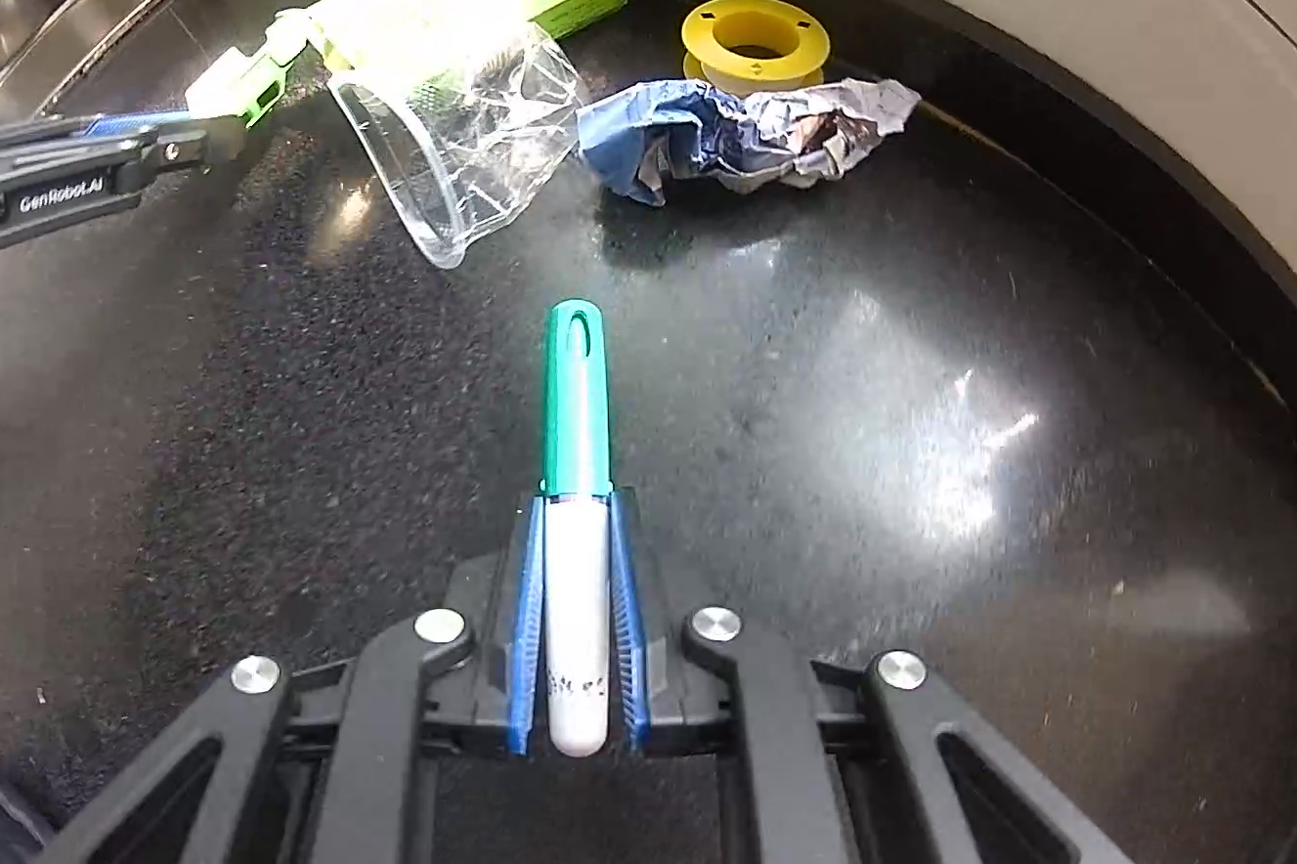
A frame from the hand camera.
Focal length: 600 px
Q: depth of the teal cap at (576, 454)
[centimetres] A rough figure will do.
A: 12
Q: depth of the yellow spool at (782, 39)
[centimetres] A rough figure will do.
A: 20
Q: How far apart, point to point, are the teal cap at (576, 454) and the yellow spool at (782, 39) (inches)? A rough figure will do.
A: 7
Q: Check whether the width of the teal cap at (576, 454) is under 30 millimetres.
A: Yes
